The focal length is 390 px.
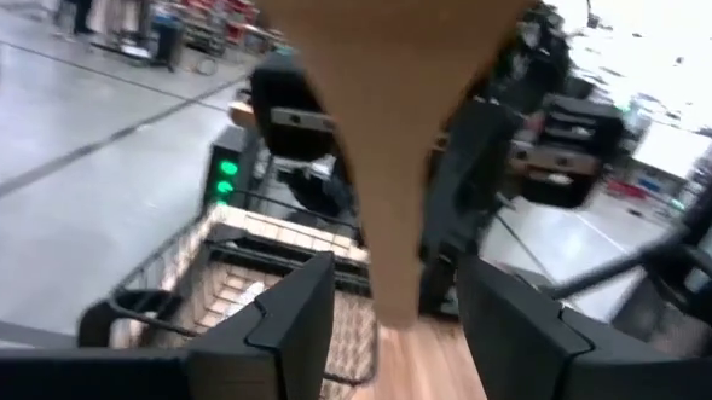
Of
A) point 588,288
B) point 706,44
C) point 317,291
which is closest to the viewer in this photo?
point 317,291

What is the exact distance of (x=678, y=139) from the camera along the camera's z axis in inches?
143.41

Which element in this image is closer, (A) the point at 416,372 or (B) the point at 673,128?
(A) the point at 416,372

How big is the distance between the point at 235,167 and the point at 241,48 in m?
3.43

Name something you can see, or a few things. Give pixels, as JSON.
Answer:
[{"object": "utensil", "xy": [391, 231]}]

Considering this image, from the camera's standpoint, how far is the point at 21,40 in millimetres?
3788

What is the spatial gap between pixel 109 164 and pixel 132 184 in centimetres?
28.8

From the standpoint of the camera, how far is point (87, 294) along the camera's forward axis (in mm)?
1581

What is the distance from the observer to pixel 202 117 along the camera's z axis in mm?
3986

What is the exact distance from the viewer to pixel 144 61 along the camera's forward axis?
463.4 cm

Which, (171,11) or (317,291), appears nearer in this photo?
(317,291)

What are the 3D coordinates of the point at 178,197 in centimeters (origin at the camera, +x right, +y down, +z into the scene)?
(-112.8, -1.5, 250.5)

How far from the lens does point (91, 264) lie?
1.74 metres

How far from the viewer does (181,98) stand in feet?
13.70

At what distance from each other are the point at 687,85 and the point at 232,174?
407.5 centimetres

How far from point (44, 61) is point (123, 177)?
2548 millimetres

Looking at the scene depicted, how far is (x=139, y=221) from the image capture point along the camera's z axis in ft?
7.00

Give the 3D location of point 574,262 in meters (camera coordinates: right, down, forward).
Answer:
(1.757, 0.504, 3.075)
